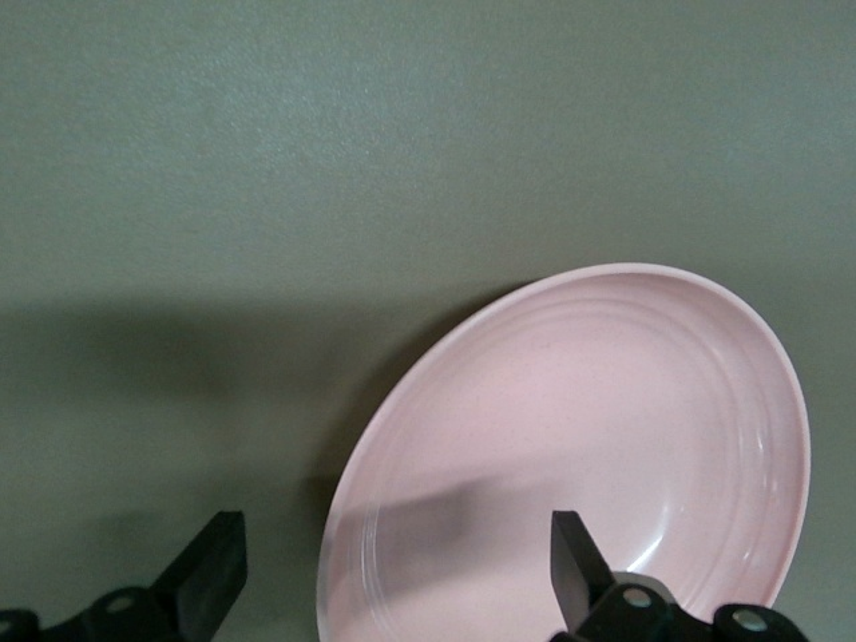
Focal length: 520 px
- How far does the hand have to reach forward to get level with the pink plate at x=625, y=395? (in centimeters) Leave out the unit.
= 3.7
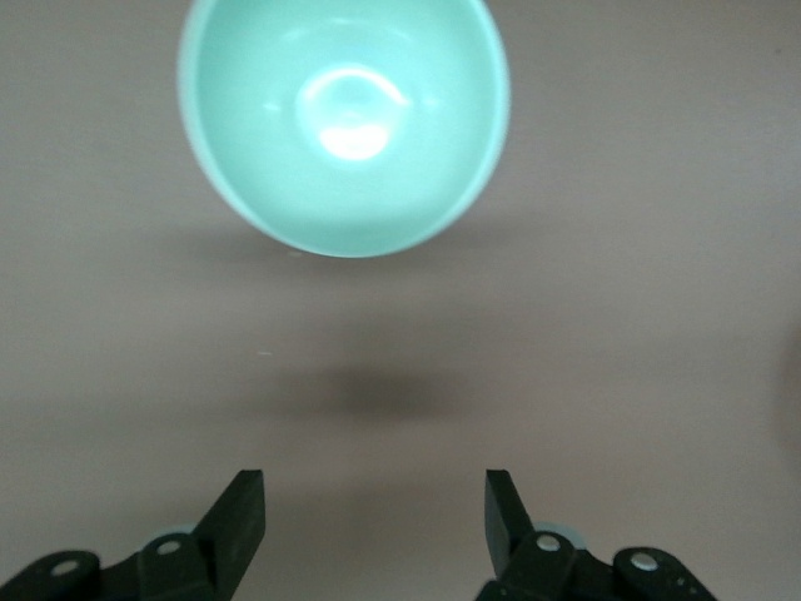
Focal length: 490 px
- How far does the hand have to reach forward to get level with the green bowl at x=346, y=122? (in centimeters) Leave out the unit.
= 9.1
